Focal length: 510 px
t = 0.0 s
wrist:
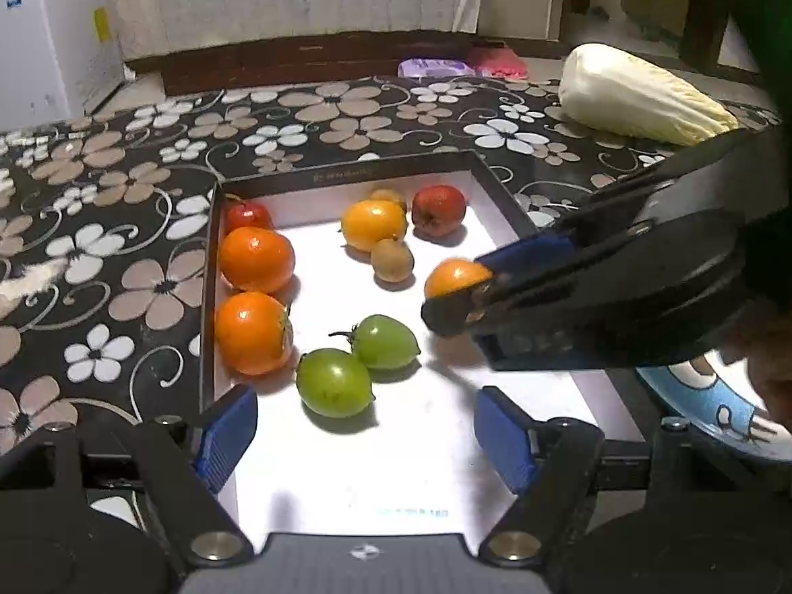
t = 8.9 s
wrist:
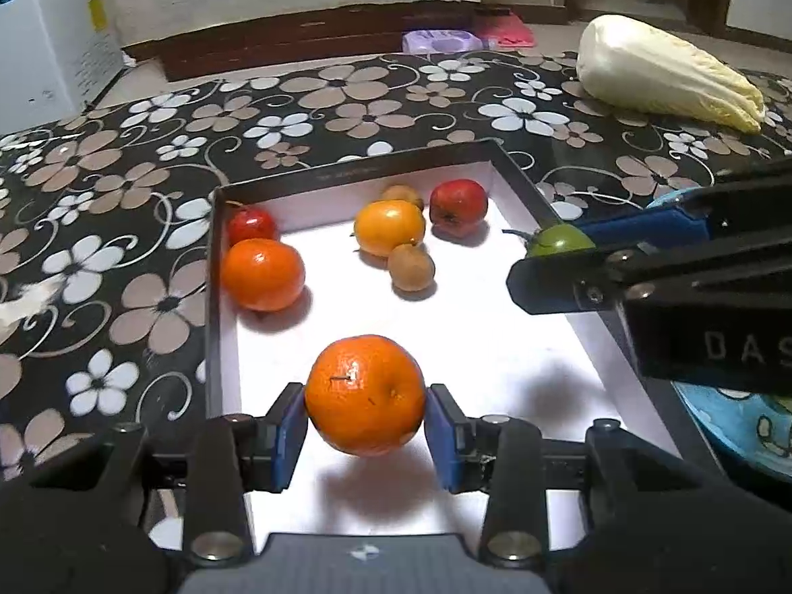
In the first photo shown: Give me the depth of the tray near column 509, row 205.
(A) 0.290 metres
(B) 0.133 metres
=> (A)
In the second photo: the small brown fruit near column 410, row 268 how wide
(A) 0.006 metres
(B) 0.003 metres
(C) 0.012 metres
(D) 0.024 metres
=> (D)
